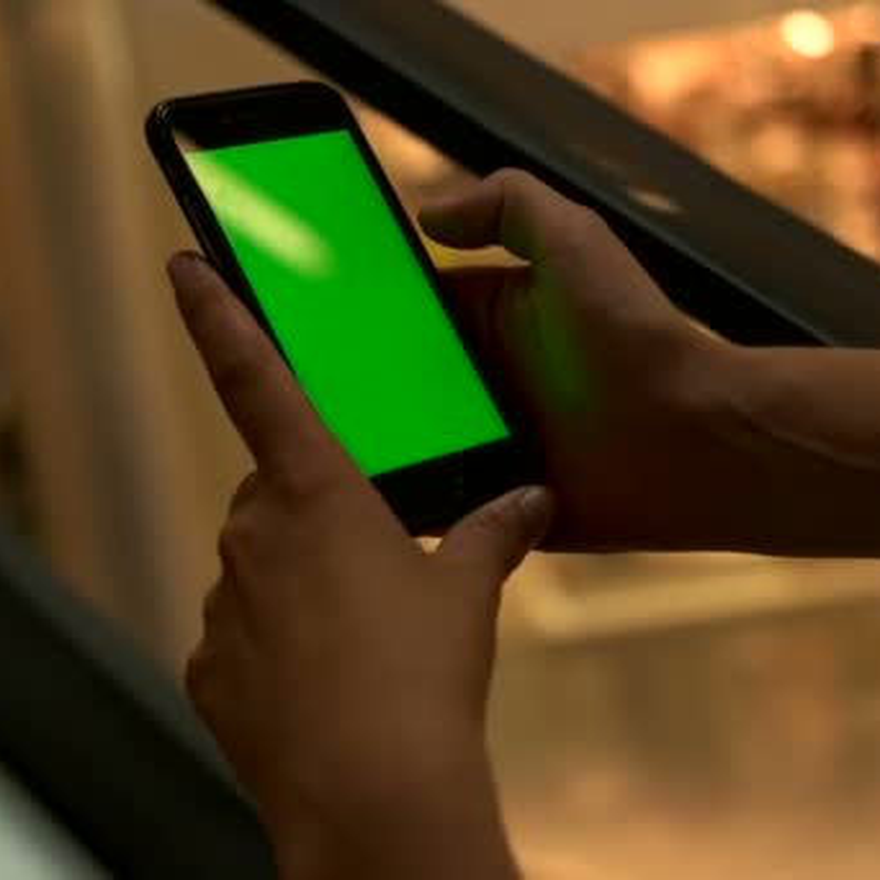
**What is the length of the smartphone at its widest or tallest, whichever is longer?
A) 13.2 centimetres
B) 6.6 centimetres
C) 26.4 centimetres**
A

